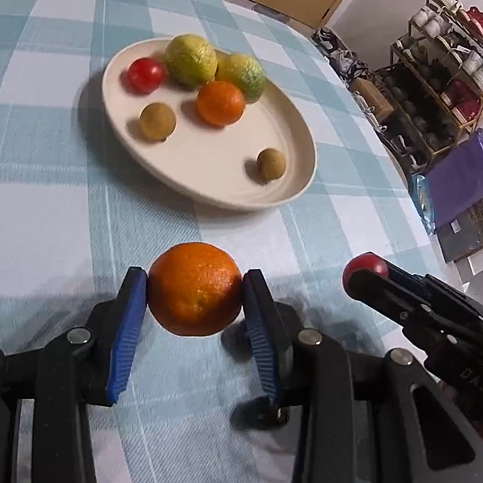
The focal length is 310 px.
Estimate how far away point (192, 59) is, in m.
0.291
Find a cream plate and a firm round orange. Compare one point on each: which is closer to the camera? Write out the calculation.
Cream plate: pixel (285, 187), depth ≈ 28.7 cm
Firm round orange: pixel (196, 287), depth ≈ 12.1 cm
Compare the depths: 12.1 < 28.7
Closer to the camera: firm round orange
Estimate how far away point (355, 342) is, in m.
0.237
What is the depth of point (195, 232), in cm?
23.7
